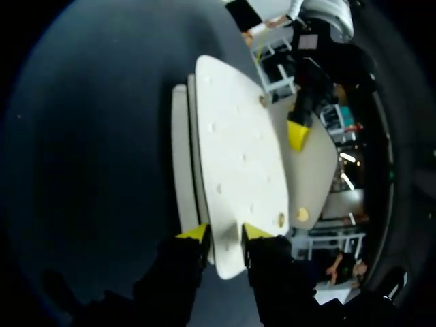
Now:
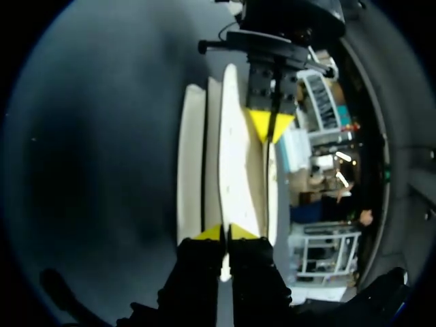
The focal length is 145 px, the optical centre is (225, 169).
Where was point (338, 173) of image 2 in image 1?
[342, 174]
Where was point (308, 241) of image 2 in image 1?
[313, 243]
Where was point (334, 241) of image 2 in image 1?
[338, 242]
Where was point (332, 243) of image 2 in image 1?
[336, 244]
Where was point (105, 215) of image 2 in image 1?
[115, 208]
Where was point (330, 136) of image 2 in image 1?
[334, 137]
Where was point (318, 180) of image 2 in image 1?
hidden
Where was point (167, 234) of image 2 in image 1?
[171, 228]
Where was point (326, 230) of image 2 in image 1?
[330, 231]
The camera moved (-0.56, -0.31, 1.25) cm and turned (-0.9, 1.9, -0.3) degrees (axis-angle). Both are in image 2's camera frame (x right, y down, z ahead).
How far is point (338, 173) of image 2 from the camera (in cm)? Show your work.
Match in image 1: (342, 174)
Lens distortion: too large to triangulate
Estimated depth ≈ 308.6 cm
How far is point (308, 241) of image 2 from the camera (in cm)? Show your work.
Match in image 1: (313, 243)
Lens distortion: too large to triangulate
Estimated depth ≈ 262.8 cm
